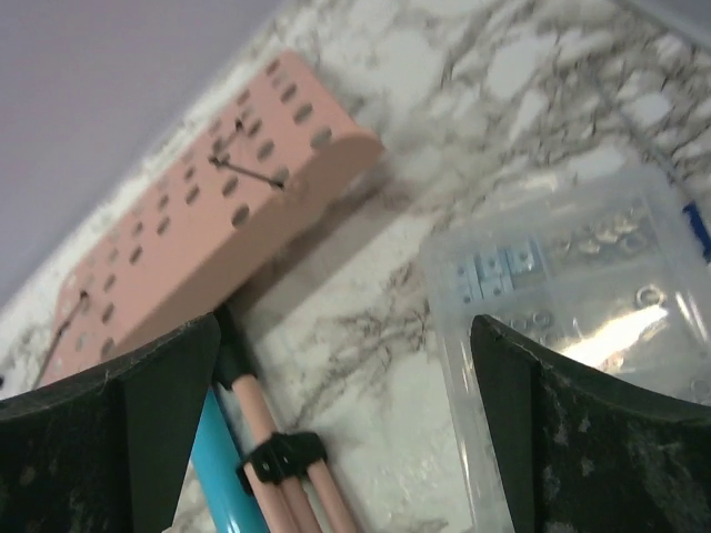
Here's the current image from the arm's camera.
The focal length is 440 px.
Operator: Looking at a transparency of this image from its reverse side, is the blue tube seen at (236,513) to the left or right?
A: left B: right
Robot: B
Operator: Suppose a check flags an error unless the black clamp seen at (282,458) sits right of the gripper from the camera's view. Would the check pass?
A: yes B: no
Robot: B
